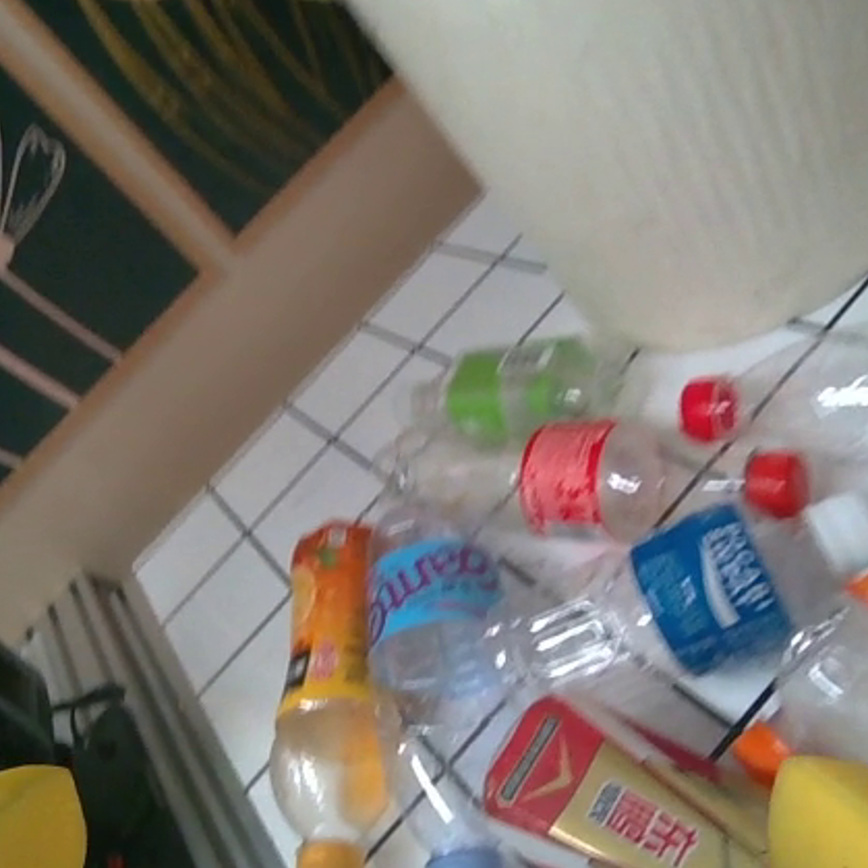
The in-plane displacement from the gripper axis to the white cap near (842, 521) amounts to 164 millimetres to the right and 72 millimetres down.
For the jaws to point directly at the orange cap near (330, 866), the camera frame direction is down.
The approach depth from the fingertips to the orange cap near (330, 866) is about 184 millimetres.
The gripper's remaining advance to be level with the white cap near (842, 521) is 208 millimetres.
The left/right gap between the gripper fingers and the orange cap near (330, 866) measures 36 millimetres to the left.
